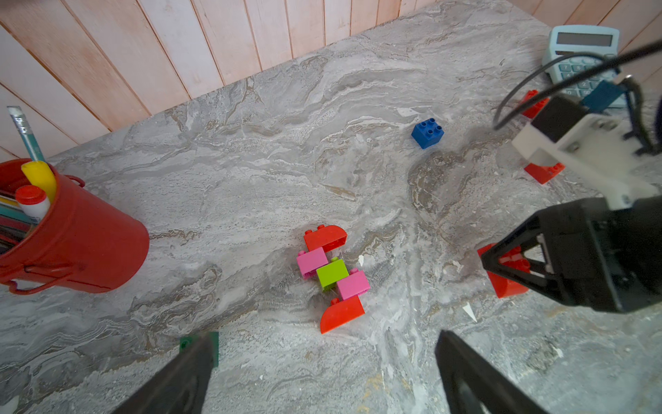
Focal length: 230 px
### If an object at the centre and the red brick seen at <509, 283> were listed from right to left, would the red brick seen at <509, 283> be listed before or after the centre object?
Before

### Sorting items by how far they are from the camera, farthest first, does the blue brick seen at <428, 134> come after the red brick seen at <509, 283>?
No

